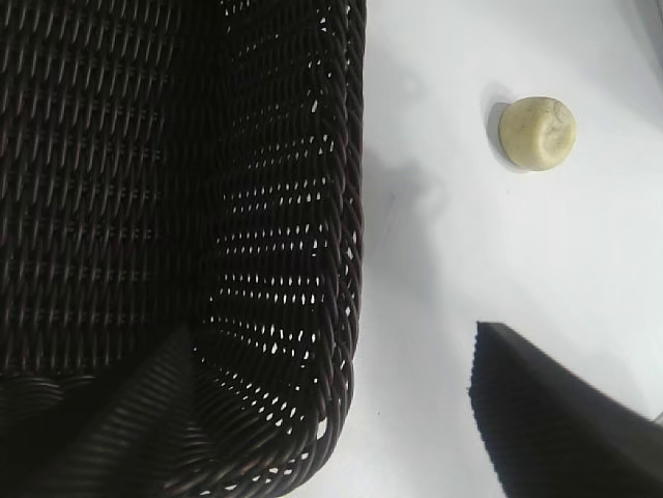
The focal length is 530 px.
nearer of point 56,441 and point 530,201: Point 56,441.
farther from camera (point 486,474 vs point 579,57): Point 579,57.
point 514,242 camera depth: 46cm.
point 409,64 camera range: 42cm.
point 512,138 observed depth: 44cm.
